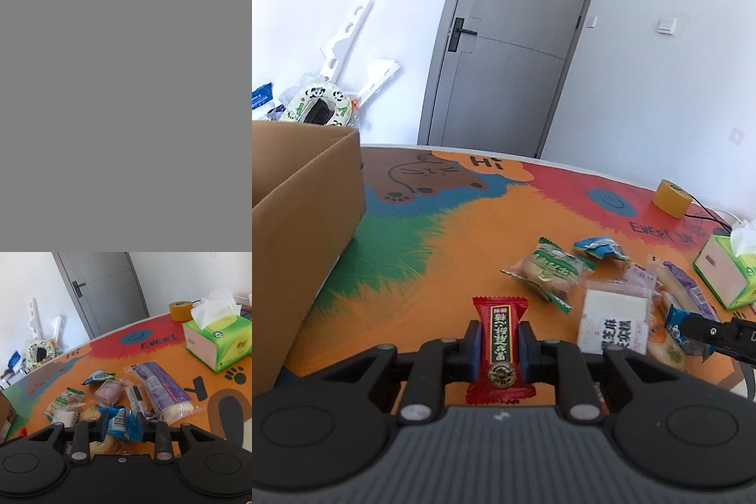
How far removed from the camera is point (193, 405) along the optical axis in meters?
0.175

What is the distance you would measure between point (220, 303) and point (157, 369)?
16.8cm

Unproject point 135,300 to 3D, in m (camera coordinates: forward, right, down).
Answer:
(1.698, 0.127, -1.007)

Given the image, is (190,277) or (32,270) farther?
(32,270)

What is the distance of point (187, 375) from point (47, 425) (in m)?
0.262

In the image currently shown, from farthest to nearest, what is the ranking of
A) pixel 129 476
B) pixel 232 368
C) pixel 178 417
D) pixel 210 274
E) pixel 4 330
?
pixel 4 330 > pixel 210 274 > pixel 232 368 > pixel 178 417 > pixel 129 476

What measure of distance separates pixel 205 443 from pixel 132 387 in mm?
156

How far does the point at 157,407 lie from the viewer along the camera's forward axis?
161mm

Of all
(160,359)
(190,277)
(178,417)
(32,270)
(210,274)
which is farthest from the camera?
(32,270)

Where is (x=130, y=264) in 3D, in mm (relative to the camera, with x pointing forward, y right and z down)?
(1404, 63, -1418)

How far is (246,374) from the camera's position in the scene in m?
0.176

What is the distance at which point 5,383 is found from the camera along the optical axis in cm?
170.9

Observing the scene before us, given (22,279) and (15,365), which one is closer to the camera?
(22,279)

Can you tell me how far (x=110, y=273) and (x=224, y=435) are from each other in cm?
189.4

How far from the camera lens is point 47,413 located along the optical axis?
225 millimetres

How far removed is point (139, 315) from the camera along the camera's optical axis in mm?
1824

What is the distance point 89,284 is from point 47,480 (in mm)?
1880

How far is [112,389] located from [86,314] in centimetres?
171.7

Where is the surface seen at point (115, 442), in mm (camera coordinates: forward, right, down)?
(146, -11, 69)

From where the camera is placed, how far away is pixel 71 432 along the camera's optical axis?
0.281ft

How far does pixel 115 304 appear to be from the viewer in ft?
5.485

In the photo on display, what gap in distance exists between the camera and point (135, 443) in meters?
0.159

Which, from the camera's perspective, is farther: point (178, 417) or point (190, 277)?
point (190, 277)
